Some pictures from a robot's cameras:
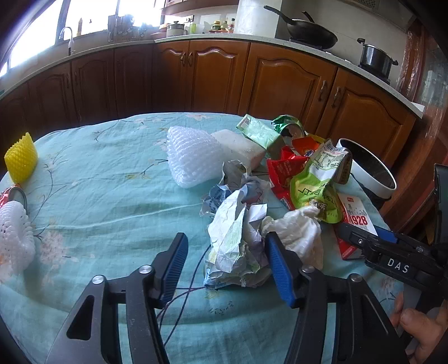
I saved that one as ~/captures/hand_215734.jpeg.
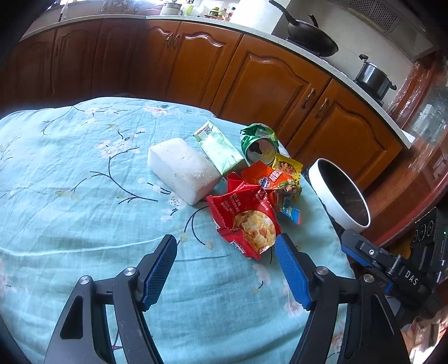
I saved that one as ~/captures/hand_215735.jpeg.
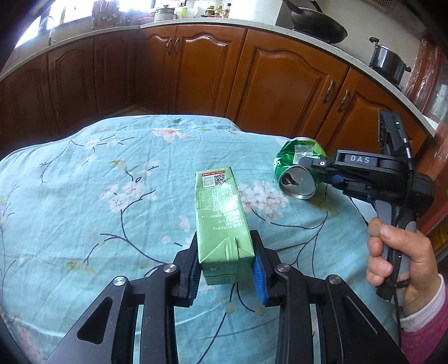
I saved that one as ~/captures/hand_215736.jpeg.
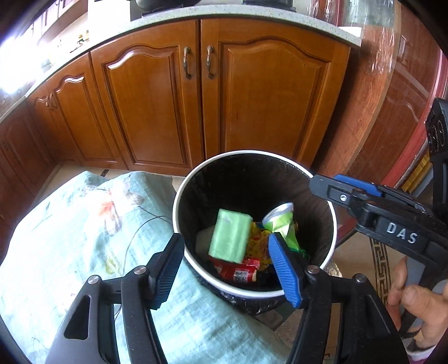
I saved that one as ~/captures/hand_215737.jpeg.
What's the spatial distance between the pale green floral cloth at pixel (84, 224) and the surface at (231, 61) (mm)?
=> 573 millimeters.
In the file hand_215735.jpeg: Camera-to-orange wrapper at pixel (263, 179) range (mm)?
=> 226 millimeters.
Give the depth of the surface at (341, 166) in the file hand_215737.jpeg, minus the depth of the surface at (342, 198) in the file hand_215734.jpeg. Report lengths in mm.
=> 370 millimeters.
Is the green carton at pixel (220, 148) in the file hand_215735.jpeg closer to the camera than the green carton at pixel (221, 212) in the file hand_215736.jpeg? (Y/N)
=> N.
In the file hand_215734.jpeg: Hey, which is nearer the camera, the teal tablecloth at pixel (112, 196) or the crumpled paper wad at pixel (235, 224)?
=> The crumpled paper wad.
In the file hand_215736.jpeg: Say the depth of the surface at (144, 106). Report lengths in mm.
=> 1303 millimeters.
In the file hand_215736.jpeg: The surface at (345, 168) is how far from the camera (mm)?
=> 169 millimeters.
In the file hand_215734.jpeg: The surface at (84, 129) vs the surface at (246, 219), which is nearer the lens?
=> The surface at (246, 219).
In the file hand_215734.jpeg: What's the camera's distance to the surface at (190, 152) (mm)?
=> 204 millimeters.
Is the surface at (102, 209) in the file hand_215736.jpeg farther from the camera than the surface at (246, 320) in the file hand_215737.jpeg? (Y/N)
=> Y.
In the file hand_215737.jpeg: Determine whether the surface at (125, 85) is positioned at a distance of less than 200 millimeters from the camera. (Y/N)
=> N.
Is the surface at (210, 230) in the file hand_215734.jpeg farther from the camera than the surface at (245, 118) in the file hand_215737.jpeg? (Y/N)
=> N.
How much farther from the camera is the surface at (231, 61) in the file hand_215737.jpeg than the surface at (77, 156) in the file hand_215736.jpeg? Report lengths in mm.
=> 232 millimeters.
